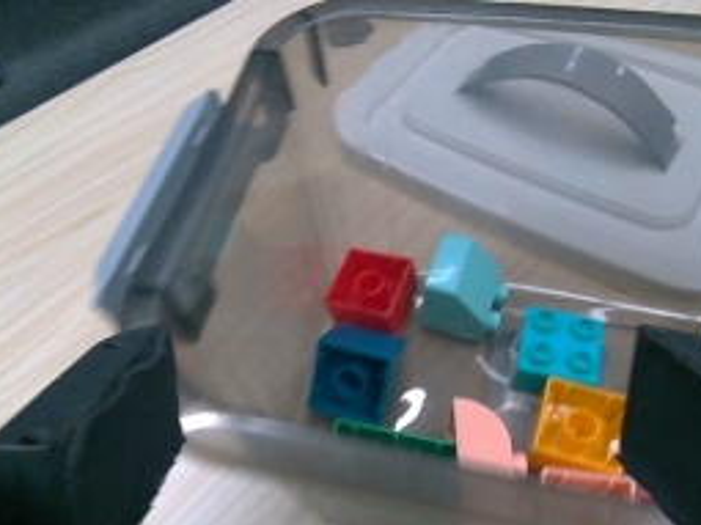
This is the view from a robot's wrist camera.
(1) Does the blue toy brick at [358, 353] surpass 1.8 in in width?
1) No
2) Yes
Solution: 1
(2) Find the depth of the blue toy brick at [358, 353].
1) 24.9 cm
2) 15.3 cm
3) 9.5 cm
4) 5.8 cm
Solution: 1
